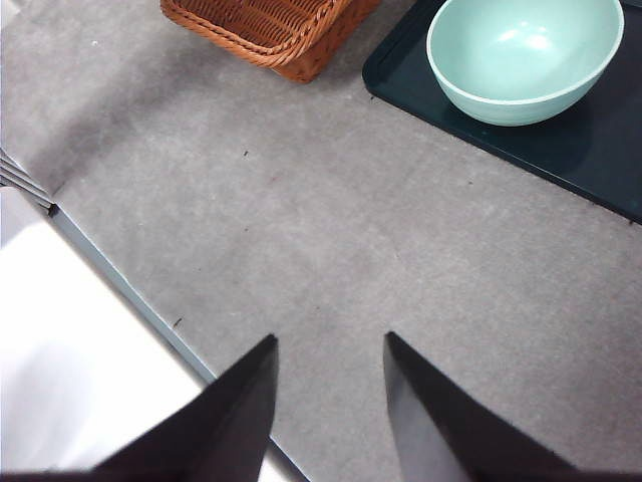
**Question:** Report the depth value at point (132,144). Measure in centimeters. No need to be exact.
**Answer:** 46

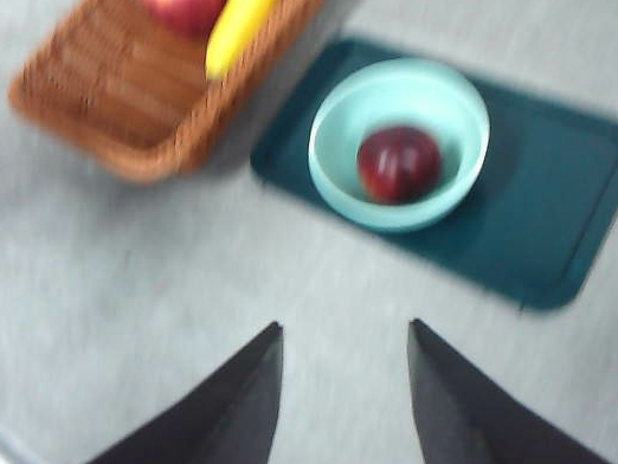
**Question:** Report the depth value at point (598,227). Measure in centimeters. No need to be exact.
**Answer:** 35

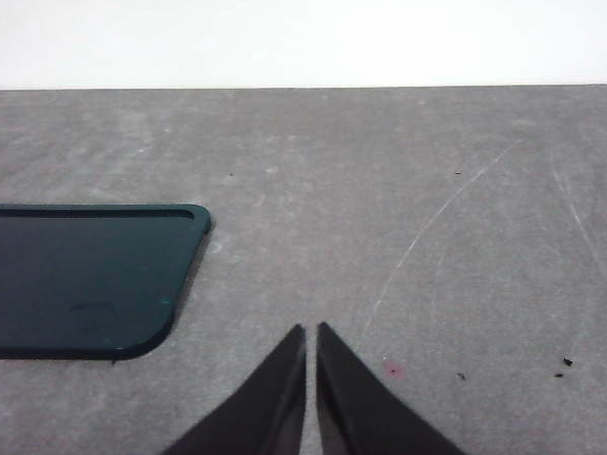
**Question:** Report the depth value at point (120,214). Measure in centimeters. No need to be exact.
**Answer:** 39

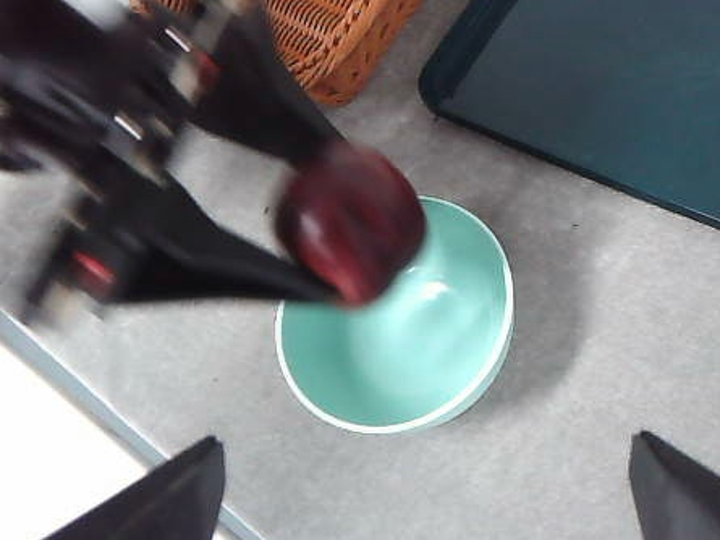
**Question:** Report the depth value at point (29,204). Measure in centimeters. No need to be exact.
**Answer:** 57

